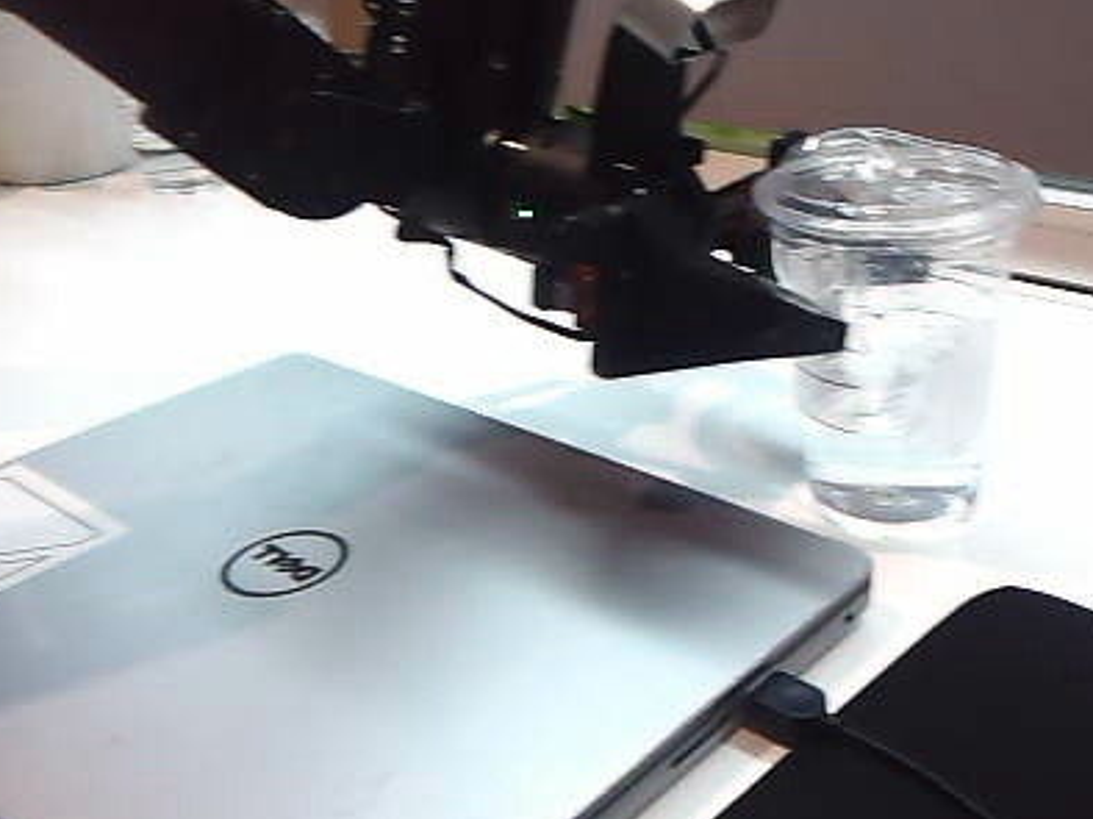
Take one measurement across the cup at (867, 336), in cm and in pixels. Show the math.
Physical size ≈ 13.5 cm
Edge pixels: (831, 511), (909, 135)
Size in pixels = √((909 − 831)² + (511 − 135)²) = 384 px
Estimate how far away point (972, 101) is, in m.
0.786
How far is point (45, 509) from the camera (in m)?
0.455
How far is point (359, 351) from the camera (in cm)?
62.5
